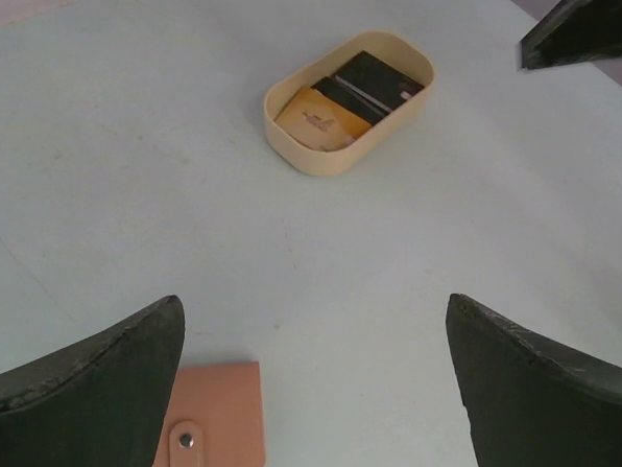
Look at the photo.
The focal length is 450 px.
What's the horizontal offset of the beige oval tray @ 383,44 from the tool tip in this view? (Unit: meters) Right 0.073 meters.
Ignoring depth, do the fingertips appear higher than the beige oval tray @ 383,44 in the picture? No.
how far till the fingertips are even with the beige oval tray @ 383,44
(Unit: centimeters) 40.7 centimeters.
